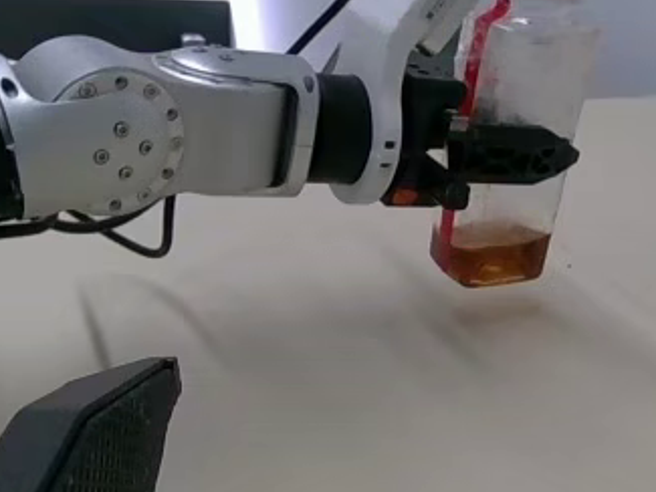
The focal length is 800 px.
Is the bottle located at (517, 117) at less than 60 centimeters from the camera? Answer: yes
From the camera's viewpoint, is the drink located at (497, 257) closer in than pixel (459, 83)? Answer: no
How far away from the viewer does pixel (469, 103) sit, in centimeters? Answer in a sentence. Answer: Pixel (469, 103) is at a depth of 37.8 centimeters.
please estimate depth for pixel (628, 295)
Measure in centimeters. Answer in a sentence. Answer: Pixel (628, 295) lies at roughly 47.8 centimeters from the camera.
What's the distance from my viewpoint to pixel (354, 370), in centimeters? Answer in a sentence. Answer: In camera coordinates, pixel (354, 370) has a depth of 39.9 centimeters.
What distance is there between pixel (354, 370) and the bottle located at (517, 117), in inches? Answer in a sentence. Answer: A string stretched from pixel (354, 370) to the bottle located at (517, 117) would measure 5.8 inches.
